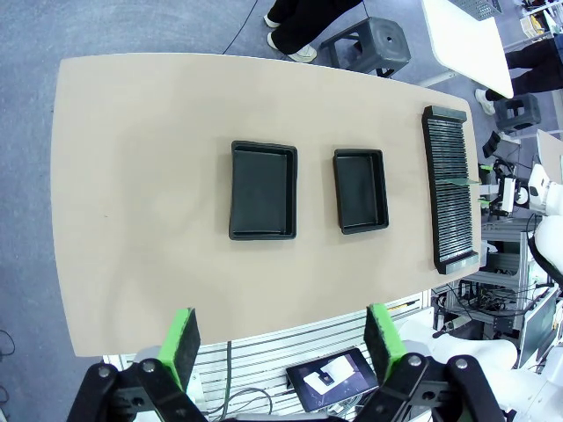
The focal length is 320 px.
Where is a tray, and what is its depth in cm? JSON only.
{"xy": [265, 167], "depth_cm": 64.4}
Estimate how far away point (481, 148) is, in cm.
236.1
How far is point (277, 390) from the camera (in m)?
0.819
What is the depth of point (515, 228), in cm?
159.6
